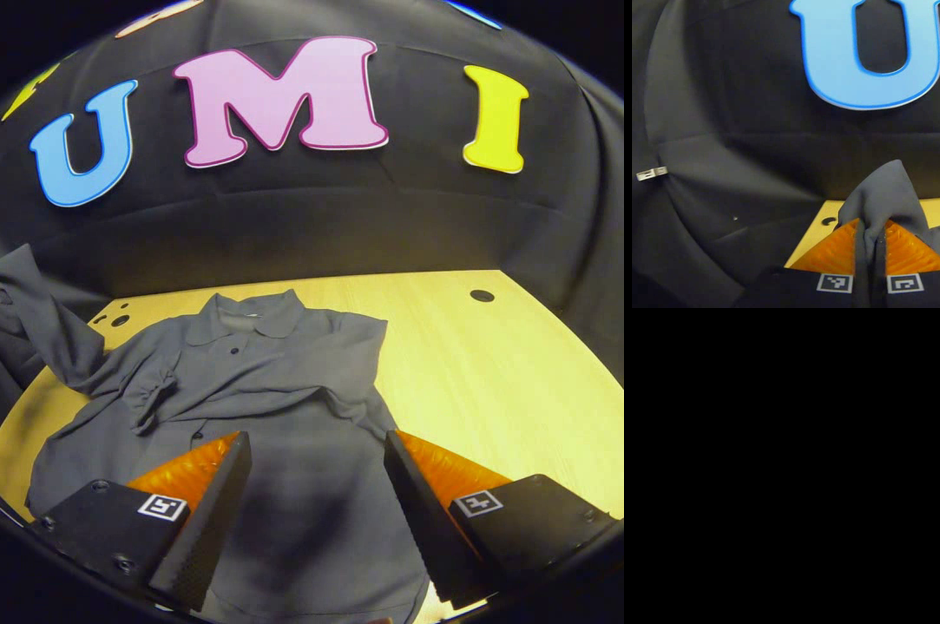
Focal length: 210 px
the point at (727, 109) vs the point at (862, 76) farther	the point at (727, 109)
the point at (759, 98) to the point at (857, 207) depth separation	0.328 metres
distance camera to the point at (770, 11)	0.362 metres
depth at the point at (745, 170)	0.610 metres
